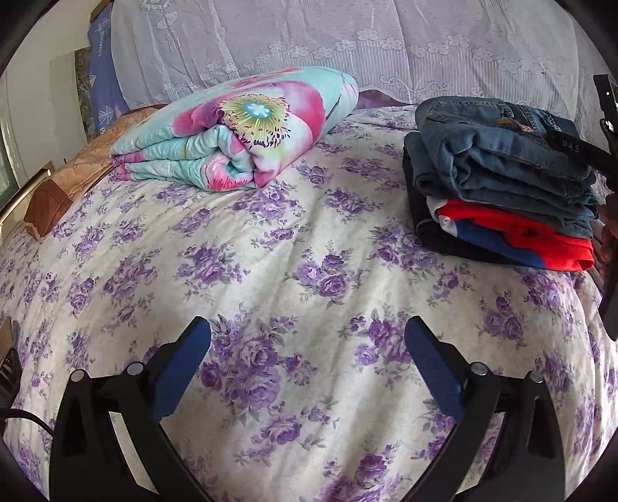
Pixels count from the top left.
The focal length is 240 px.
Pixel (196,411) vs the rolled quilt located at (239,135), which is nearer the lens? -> Pretty sure it's pixel (196,411).
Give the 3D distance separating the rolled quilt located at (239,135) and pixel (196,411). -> Around 0.257 m.
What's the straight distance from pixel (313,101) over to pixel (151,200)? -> Just about 0.280 m.
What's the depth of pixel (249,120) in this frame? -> I'd say 0.225 m.
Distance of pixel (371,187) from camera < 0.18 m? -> no
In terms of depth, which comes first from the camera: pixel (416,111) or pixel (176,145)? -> That's pixel (416,111).
